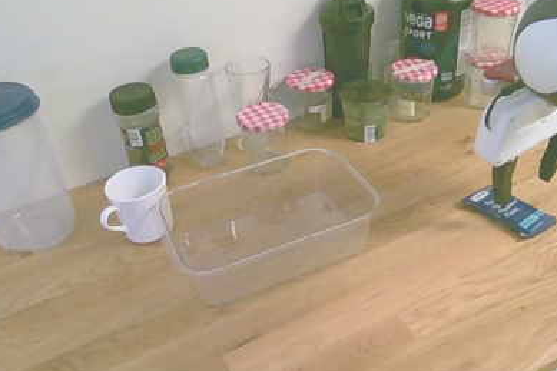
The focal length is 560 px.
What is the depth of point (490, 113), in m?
0.61
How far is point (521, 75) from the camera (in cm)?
51.1
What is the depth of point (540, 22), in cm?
47.8
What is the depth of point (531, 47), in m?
0.49
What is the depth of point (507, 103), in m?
0.62
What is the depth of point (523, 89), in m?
0.62
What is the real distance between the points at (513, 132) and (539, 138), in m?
0.06
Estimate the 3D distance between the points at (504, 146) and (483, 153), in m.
0.03
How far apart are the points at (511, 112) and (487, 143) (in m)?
0.05
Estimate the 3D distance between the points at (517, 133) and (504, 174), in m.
0.07
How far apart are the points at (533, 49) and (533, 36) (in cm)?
1.1
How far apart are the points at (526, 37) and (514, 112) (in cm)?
13.6
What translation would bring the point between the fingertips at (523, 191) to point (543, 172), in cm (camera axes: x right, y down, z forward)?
3.1, -2.6, 1.0
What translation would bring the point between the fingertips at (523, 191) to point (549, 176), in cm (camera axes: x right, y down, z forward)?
3.7, -2.0, 0.4
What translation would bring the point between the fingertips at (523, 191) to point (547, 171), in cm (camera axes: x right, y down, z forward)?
3.4, -2.7, 0.2
